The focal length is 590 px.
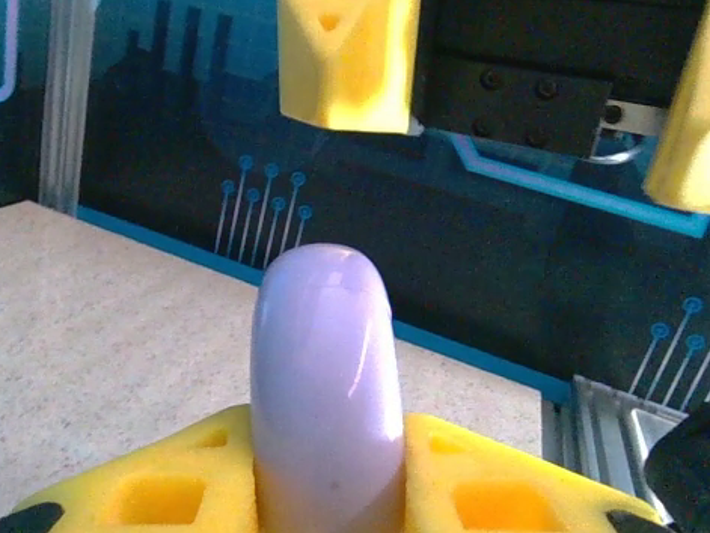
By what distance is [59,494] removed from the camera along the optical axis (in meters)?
0.064

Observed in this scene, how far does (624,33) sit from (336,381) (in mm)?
132

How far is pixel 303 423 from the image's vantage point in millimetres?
70

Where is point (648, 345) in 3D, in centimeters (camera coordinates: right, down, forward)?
(32.5, 8.7, 67.1)

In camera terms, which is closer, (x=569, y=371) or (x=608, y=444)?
(x=608, y=444)

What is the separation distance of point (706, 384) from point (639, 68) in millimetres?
625

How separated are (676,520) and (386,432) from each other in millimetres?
372

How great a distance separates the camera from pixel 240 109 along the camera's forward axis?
0.721m

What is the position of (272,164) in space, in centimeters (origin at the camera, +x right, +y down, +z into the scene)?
(-10.5, -12.9, 73.3)

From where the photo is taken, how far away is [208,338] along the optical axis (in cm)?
59.0

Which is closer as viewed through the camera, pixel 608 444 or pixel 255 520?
pixel 255 520

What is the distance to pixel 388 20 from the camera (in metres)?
0.128

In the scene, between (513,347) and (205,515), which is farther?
(513,347)

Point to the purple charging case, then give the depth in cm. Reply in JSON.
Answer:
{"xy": [324, 354], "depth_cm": 7.2}

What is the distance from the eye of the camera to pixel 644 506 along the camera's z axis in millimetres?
65

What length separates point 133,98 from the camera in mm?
756

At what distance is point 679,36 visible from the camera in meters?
0.148
